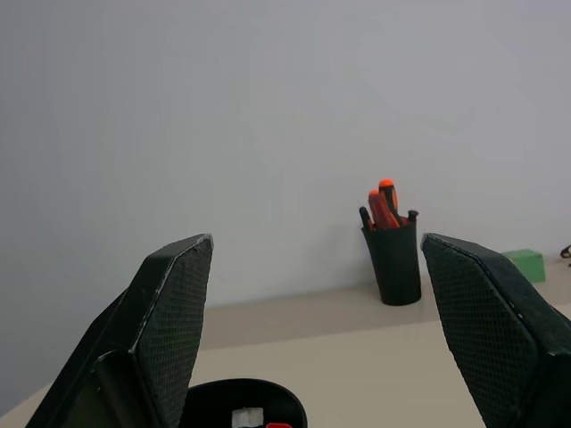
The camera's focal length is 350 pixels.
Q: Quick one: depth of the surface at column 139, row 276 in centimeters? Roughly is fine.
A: The camera sees the surface at column 139, row 276 at a depth of 7 centimeters.
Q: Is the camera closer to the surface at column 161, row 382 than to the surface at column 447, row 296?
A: Yep
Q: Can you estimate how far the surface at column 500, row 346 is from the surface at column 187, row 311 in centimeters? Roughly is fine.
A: Taking depth into account, the surface at column 187, row 311 and the surface at column 500, row 346 are 6 centimeters apart.
